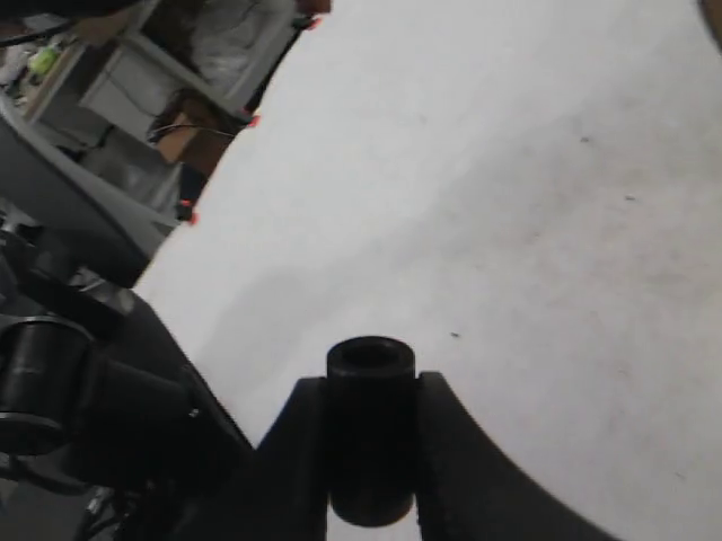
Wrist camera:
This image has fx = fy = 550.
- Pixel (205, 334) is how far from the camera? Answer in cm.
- Approximately 47 centimetres.
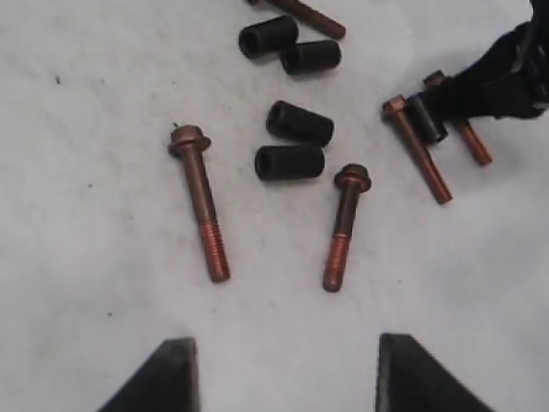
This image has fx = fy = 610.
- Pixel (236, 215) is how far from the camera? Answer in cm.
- Approximately 29 centimetres.
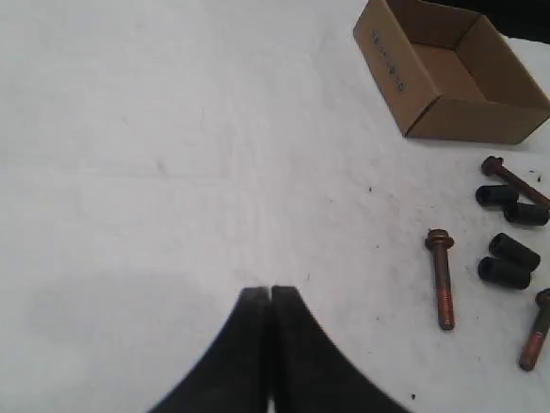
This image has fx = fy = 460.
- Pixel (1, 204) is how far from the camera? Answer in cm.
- Approximately 26 centimetres.
